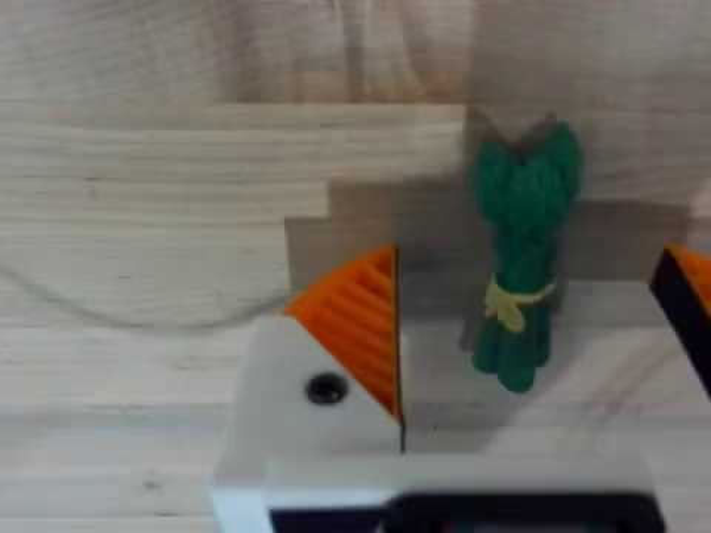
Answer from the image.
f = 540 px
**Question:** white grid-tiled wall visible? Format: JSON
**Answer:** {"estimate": false}

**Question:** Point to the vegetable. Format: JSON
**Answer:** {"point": [522, 250]}

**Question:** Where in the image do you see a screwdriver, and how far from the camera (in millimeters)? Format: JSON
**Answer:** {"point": null, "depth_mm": null}

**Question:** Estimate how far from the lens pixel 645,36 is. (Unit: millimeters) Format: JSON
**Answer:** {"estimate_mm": 160}

